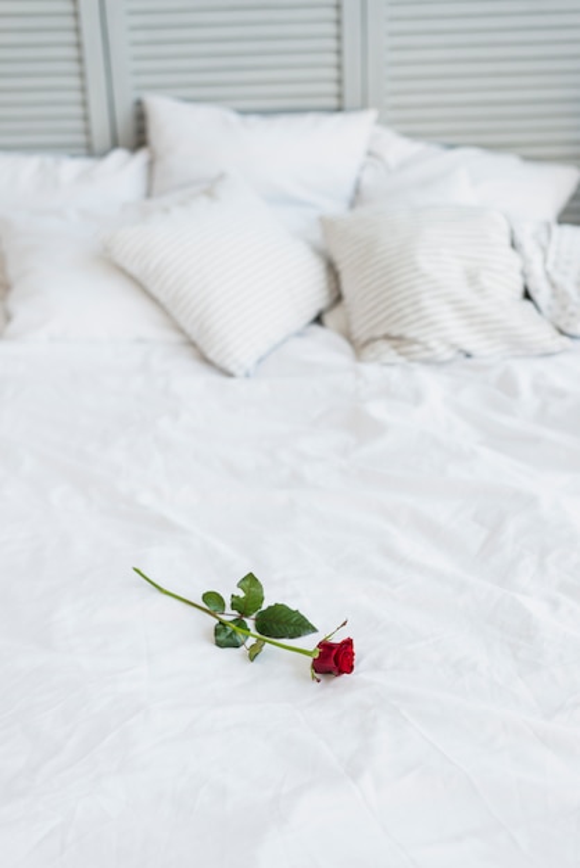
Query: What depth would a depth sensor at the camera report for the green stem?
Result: 2.07 metres.
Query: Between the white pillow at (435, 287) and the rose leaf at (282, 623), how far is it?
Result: 1.17 metres.
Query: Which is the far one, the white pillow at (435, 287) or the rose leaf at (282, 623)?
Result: The white pillow.
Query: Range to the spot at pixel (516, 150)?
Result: 3.89 metres.
